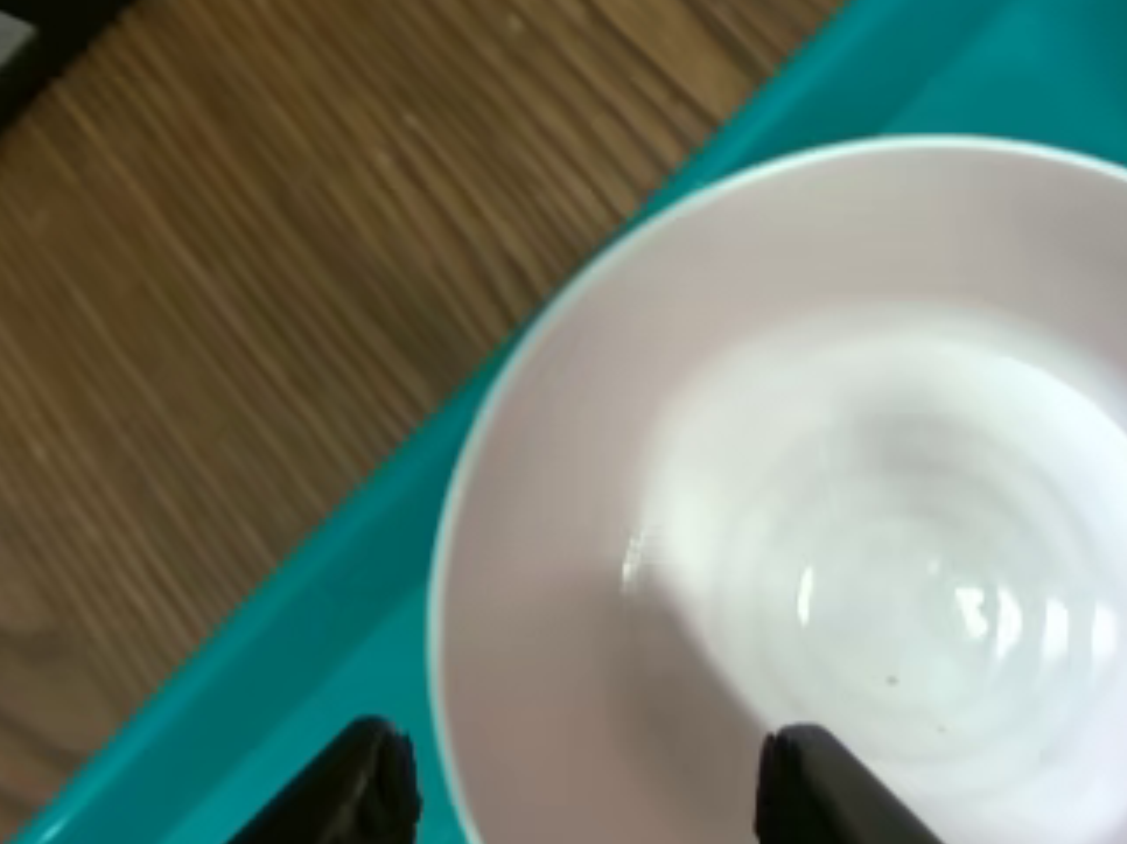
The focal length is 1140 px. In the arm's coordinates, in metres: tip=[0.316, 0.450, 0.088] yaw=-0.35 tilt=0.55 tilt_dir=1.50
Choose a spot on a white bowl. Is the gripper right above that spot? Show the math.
White bowl: pixel (960, 474)
Spot straight below the gripper: (664, 655)
Gap right in the image ≈ 0.044 m
Gap up in the image ≈ 0.027 m
Image right, in the arm's axes = (cos(yaw), sin(yaw)) = (cos(-0.35), sin(-0.35)) = (0.939, -0.343)
Image up, in the arm's axes = (-sin(yaw), cos(yaw)) = (0.343, 0.939)
Move = gap right × image right + gap up × image up = 0.044 × (0.939, -0.343) + 0.027 × (0.343, 0.939) = (0.051, 0.010) m
Goal = tip + move = (0.316, 0.450) + (0.051, 0.010) = (0.367, 0.460) m
Distance to move = √(0.051² + 0.010²) = 0.052 m
Lined up (within 0.02 m)? 0.052 ≥ 0.02, so no
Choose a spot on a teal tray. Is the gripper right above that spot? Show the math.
Teal tray: pixel (1055, 26)
Spot straight below the gripper: (664, 655)
Gap right in the image ≈ 0.062 m
Gap up in the image ≈ 0.099 m
Image right, in the arm's axes = (cos(yaw), sin(yaw)) = (cos(-0.35), sin(-0.35)) = (0.939, -0.343)
Image up, in the arm's axes = (-sin(yaw), cos(yaw)) = (0.343, 0.939)
Move = gap right × image right + gap up × image up = 0.062 × (0.939, -0.343) + 0.099 × (0.343, 0.939) = (0.092, 0.072) m
Goal = tip + move = (0.316, 0.450) + (0.092, 0.072) = (0.408, 0.522) m
Distance to move = √(0.092² + 0.072²) = 0.117 m
Lined up (within 0.02 m)? 0.117 ≥ 0.02, so no
